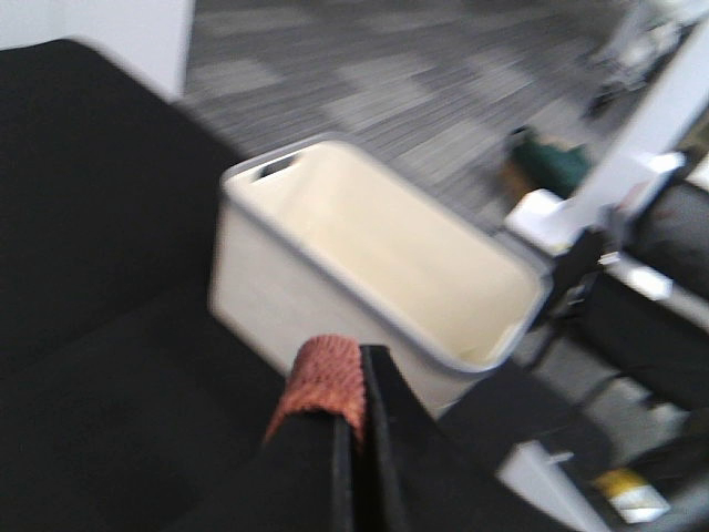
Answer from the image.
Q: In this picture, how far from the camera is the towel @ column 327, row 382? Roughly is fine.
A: Measured from the camera, the towel @ column 327, row 382 is 0.10 meters away.
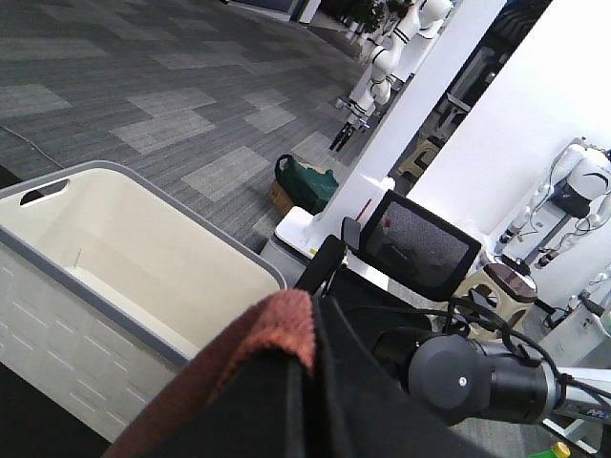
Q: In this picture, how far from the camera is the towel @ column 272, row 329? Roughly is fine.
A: Measured from the camera, the towel @ column 272, row 329 is 0.09 meters away.
